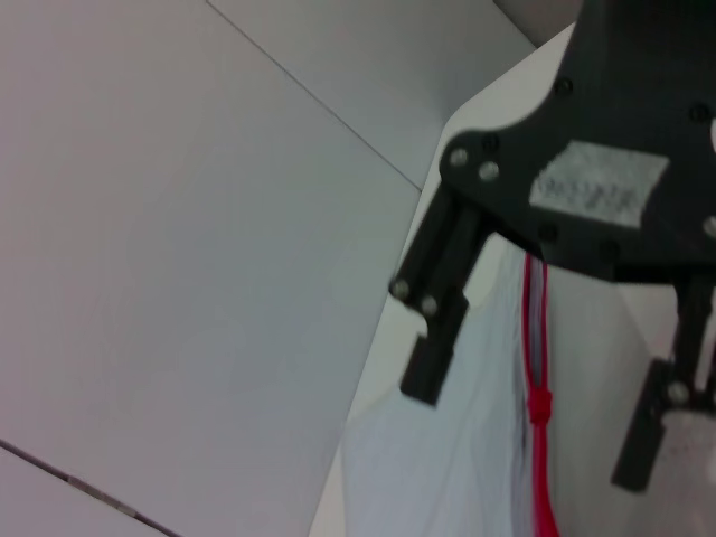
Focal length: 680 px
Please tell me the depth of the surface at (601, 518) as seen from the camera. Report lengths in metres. Approximately 0.329m
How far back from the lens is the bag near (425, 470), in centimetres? Approximately 47.2cm
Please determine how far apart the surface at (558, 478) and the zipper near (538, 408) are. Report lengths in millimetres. Approximately 37mm
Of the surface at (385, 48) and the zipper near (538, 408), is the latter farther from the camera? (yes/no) No
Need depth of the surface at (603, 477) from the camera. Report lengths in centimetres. Approximately 34.1cm
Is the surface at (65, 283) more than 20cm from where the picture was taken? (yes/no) Yes
